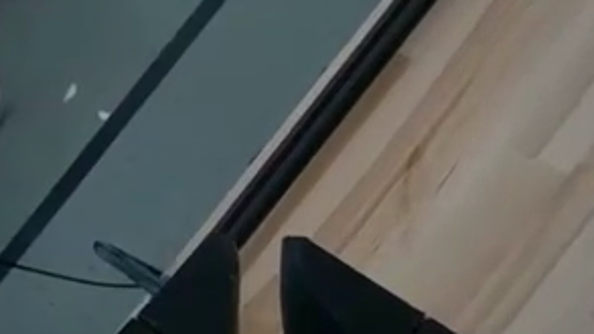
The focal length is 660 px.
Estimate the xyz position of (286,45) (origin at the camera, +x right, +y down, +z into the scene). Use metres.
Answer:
(-0.032, -0.312, 1.693)

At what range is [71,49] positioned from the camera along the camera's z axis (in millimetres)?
1981

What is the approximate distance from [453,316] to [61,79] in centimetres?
175.4

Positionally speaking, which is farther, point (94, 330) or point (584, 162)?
point (94, 330)

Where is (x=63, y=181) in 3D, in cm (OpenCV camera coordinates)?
(-65.8, 4.0, 177.5)

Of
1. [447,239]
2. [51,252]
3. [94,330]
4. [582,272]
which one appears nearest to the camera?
[582,272]

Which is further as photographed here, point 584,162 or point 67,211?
point 67,211

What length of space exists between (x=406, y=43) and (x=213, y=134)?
116.9cm

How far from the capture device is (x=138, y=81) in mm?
1823

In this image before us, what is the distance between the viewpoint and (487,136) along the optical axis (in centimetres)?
47.7

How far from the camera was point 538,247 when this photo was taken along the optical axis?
17.15 inches

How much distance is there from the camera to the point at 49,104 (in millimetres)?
1917

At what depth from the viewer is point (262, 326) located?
1.562 ft

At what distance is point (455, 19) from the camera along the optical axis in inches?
20.62

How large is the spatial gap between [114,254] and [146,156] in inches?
48.84

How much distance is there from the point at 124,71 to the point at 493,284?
1.591m

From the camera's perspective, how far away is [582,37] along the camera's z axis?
1.581ft

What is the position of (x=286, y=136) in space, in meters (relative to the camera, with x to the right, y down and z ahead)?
(-0.010, -0.024, 0.518)

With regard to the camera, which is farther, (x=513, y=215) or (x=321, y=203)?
(x=321, y=203)

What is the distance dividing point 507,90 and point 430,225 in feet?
0.366

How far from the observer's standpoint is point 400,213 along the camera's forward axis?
475mm

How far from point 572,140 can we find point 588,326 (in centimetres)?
12.0

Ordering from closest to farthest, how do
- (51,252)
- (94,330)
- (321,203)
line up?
(321,203) < (94,330) < (51,252)
